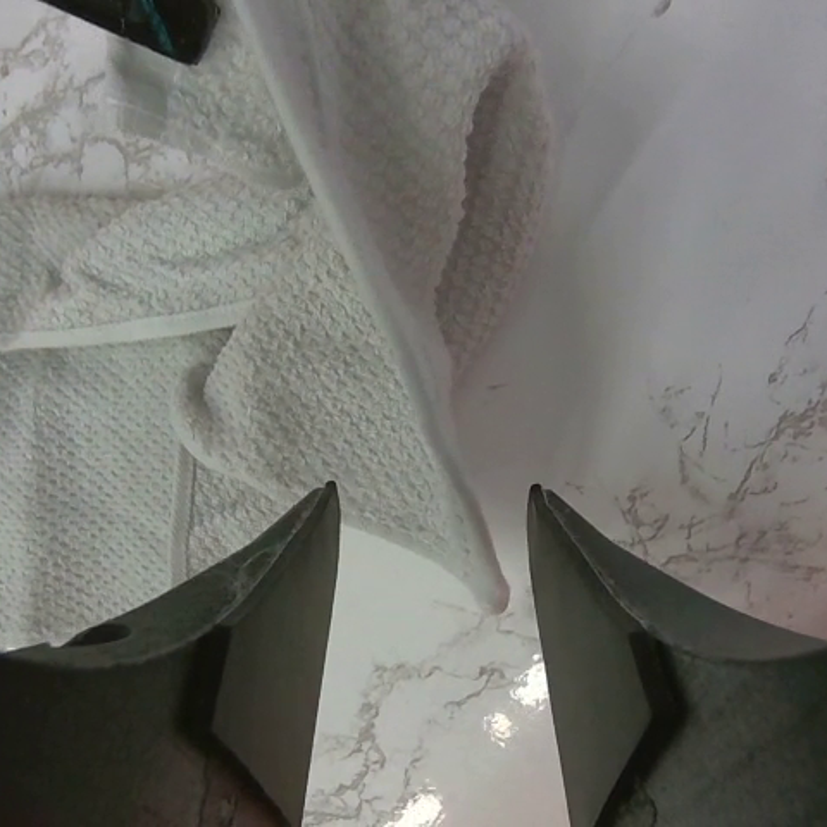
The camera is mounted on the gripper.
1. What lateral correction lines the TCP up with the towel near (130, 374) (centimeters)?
Roughly 11.4 cm to the left for the towel near (130, 374).
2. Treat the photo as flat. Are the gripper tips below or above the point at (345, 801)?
The gripper tips appear above the point at (345, 801) in the photo.
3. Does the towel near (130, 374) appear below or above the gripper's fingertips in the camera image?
The towel near (130, 374) appears above the gripper's fingertips in the camera image.
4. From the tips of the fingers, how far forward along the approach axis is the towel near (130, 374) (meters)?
The towel near (130, 374): 0.095 m.
